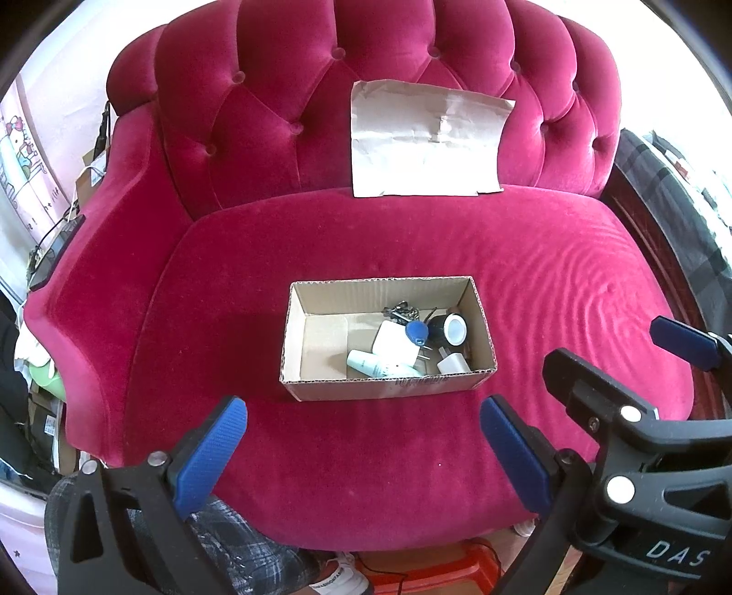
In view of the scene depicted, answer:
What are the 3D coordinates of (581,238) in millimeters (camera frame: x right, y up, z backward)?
(448, 160, -433)

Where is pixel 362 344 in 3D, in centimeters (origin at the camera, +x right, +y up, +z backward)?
(0.0, -3.5, -34.7)

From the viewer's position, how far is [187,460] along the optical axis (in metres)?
0.07

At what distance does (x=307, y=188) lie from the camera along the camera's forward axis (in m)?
0.53

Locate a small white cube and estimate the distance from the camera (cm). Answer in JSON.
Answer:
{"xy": [453, 365], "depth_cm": 29.5}

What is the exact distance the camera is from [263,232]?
465mm

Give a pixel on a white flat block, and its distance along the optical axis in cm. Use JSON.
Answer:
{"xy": [395, 343], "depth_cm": 31.9}

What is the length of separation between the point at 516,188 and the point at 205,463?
67.6 centimetres

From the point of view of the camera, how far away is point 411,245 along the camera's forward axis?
0.43 metres

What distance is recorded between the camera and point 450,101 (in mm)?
374

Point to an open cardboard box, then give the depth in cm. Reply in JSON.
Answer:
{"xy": [320, 387], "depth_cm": 27.0}

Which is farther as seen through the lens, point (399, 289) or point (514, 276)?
point (514, 276)

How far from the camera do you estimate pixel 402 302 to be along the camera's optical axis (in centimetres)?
34.8

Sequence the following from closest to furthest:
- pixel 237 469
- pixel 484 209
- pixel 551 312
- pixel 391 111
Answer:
1. pixel 237 469
2. pixel 551 312
3. pixel 391 111
4. pixel 484 209

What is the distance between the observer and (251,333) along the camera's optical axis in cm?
36.1

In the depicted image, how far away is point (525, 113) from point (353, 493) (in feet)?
2.37

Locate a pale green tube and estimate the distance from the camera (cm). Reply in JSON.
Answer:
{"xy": [373, 366], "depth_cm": 30.8}

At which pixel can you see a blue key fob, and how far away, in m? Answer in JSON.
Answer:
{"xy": [417, 333], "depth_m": 0.317}

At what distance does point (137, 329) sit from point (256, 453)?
308 mm

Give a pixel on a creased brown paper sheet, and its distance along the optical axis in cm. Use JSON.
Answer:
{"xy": [426, 147], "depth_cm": 46.6}

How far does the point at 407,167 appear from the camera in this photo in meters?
0.49

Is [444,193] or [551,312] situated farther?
[444,193]

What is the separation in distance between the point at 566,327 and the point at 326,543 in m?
0.43
